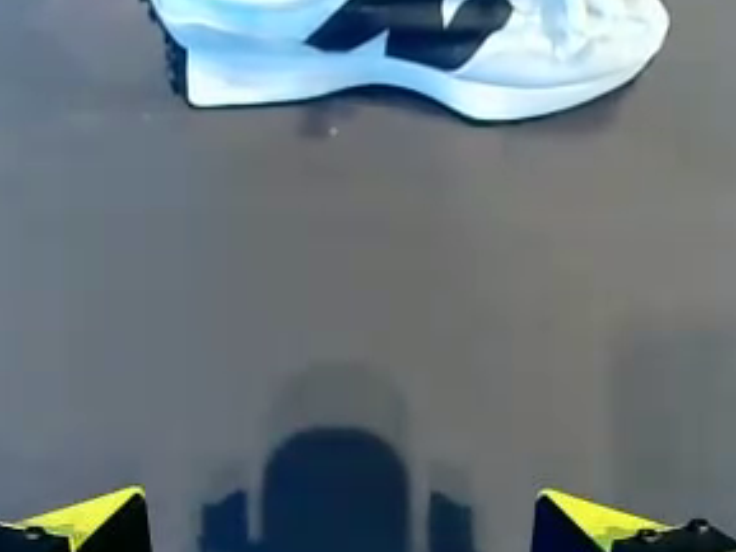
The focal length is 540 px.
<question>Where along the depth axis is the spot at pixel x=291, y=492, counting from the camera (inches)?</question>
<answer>Maybe 9.2 in.</answer>
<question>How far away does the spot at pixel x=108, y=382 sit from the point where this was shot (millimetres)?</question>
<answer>Around 241 mm.</answer>
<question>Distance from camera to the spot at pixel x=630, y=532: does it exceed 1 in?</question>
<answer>yes</answer>
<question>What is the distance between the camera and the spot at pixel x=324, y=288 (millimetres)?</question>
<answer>258 mm or so.</answer>
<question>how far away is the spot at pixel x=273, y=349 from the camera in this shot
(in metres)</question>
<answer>Estimated at 0.249 m.</answer>
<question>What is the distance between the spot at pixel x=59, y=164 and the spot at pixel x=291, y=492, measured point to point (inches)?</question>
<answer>They're about 8.8 in apart.</answer>
